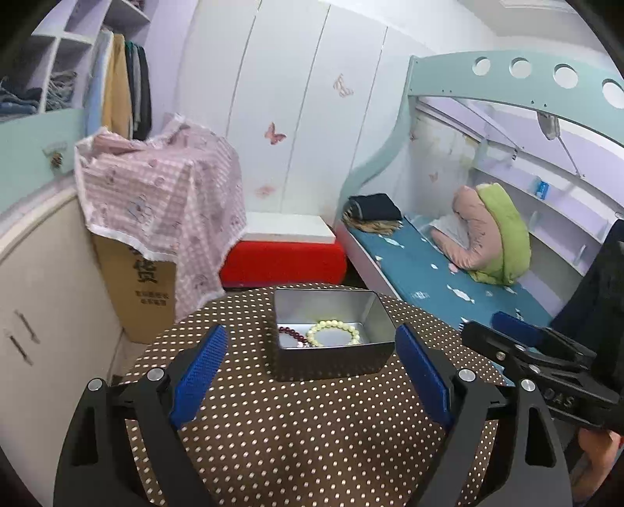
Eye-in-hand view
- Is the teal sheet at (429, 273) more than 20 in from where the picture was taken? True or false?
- True
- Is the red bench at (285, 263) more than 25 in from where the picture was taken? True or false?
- True
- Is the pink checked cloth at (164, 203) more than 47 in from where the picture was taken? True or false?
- False
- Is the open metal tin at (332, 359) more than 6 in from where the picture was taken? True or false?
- True
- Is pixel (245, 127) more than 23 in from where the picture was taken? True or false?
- True
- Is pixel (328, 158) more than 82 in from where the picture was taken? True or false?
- False
